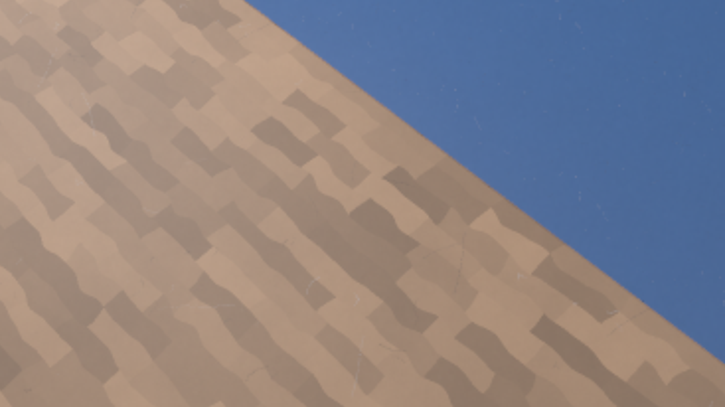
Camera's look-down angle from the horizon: 57°
